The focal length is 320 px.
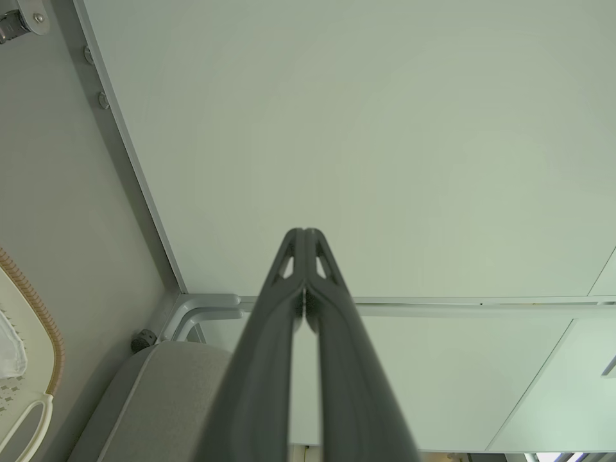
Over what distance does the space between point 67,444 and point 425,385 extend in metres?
1.069

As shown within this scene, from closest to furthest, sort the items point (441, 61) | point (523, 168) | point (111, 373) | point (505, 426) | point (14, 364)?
point (14, 364), point (441, 61), point (523, 168), point (111, 373), point (505, 426)

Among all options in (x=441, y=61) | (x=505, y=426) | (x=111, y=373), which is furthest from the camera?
(x=505, y=426)

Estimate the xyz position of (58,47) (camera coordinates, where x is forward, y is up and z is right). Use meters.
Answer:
(0.541, 0.348, -0.472)

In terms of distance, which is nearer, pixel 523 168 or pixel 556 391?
pixel 523 168

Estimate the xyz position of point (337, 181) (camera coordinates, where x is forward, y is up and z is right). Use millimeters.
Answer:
(694, 110, 67)

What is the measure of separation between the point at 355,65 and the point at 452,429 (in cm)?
149.0

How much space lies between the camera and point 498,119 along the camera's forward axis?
1.926 feet

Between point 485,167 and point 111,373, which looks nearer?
point 485,167

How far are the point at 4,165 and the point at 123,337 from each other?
0.479 metres

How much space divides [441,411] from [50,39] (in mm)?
1638

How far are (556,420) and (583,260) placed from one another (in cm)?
89.8

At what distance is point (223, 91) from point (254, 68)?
0.246 ft

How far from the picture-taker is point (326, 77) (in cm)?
56.5

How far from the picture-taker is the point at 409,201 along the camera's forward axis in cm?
71.2

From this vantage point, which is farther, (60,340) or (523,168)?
(523,168)

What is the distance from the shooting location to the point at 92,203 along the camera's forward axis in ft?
2.129

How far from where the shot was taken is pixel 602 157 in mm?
616

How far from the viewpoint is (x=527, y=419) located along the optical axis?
1.269 metres

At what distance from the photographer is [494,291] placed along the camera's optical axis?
2.859 ft

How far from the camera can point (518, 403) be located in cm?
119.3

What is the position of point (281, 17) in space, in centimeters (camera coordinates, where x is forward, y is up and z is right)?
(51.2, 36.4, -4.4)

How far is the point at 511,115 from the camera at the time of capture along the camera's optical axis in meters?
0.581
